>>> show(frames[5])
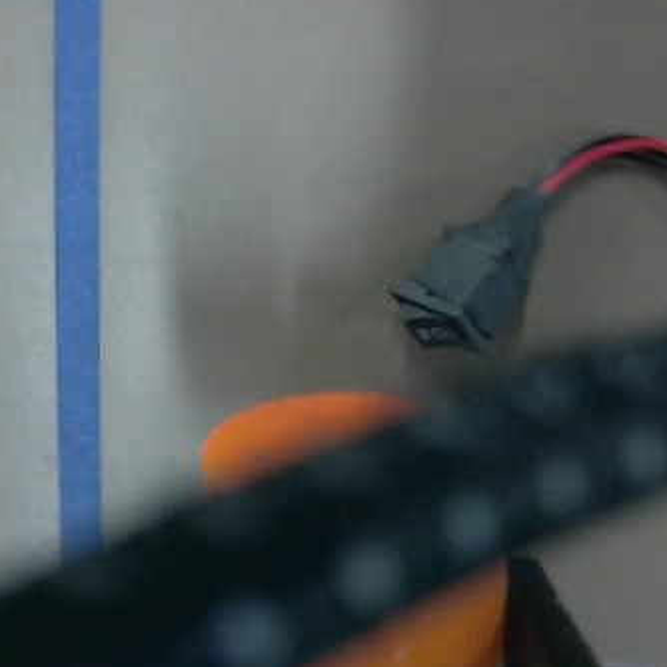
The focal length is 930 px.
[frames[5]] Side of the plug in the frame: right.
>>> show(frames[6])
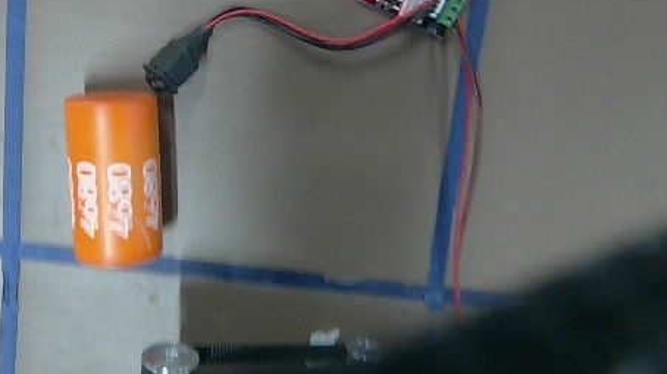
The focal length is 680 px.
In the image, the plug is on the left.
